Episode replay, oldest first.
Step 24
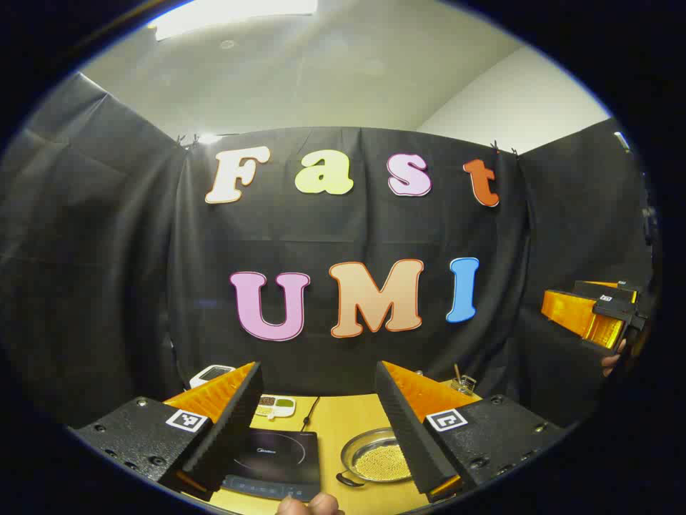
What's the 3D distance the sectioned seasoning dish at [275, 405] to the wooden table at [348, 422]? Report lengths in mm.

271

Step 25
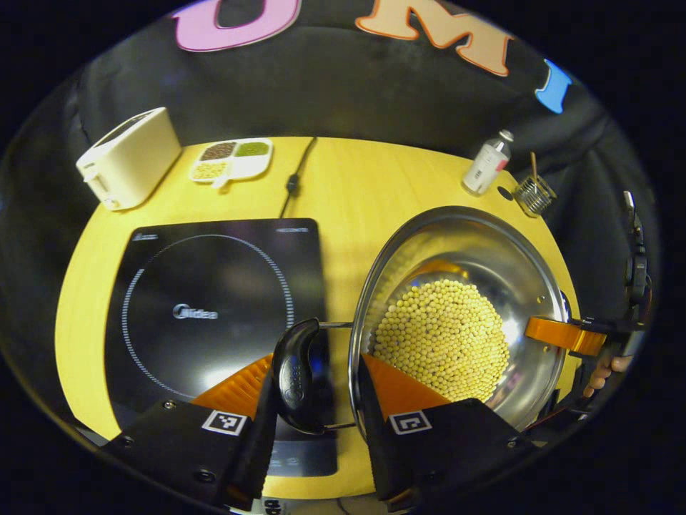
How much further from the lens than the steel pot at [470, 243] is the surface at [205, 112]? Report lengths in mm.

122

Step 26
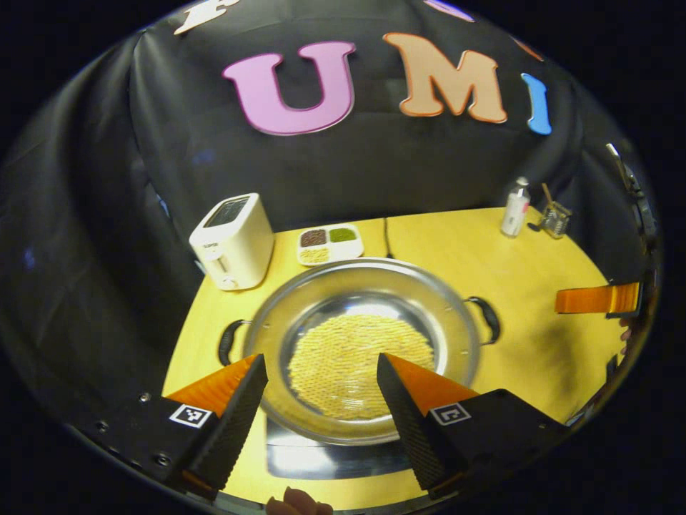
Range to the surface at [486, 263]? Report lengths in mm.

445

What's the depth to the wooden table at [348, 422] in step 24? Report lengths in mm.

563

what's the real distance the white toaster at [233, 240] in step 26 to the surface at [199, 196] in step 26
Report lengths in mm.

276

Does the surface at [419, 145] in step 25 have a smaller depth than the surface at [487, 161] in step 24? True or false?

True.

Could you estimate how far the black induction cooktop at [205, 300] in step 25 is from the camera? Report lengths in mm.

190

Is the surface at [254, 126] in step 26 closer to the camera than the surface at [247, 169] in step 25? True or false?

False.

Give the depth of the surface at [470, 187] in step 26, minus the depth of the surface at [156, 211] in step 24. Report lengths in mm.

-113

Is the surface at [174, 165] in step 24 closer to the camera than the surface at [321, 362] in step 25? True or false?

False.

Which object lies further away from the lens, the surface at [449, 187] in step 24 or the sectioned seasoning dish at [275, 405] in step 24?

surface at [449, 187] in step 24

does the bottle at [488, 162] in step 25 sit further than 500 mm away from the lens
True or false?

False.

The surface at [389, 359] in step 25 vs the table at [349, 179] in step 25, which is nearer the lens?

surface at [389, 359] in step 25

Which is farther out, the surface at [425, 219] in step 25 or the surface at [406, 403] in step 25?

surface at [425, 219] in step 25

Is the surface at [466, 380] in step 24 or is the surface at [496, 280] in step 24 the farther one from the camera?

surface at [496, 280] in step 24

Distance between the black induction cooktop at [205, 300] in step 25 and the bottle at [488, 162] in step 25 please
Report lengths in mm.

514

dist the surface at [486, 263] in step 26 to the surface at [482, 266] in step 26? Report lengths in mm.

19

